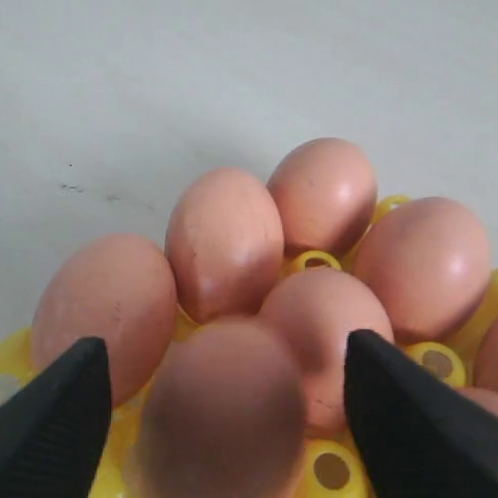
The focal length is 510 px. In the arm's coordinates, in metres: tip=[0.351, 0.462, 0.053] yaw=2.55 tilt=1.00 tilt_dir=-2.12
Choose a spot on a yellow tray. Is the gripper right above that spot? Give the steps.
Yellow tray: pixel (332, 474)
Going straight down, the gripper lands at: (226, 372)
Offset right in the image ≈ 0.027 m
Offset up in the image ≈ -0.015 m
Image right, in the arm's axes = (cos(yaw), sin(yaw)) = (cos(2.55), sin(2.55)) = (-0.830, 0.558)
Image up, in the arm's axes = (-sin(yaw), cos(yaw)) = (-0.558, -0.830)
Move = offset right · image right + offset up · image up = 0.027 · (-0.830, 0.558) + (-0.015) · (-0.558, -0.830) = (-0.014, 0.028) m
New position = tip + move = (0.351, 0.462) + (-0.014, 0.028) = (0.337, 0.490) m
Length of the move = √((-0.014)² + 0.028²) = 0.031 m
Lined up (within 0.02 m)? 0.031 ≥ 0.02, so no
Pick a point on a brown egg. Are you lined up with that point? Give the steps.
Brown egg: pixel (113, 293)
Going straight down, the gripper lands at: (226, 372)
Offset right in the image ≈ -0.034 m
Offset up in the image ≈ 0.030 m
Image right, in the arm's axes = (cos(yaw), sin(yaw)) = (cos(2.55), sin(2.55)) = (-0.830, 0.558)
Image up, in the arm's axes = (-sin(yaw), cos(yaw)) = (-0.558, -0.830)
Move = offset right · image right + offset up · image up = -0.034 · (-0.830, 0.558) + 0.030 · (-0.558, -0.830) = (0.011, -0.044) m
New position = tip + move = (0.351, 0.462) + (0.011, -0.044) = (0.362, 0.418) m
Length of the move = √(0.011² + (-0.044)²) = 0.045 m
Lined up (within 0.02 m)? 0.045 ≥ 0.02, so no
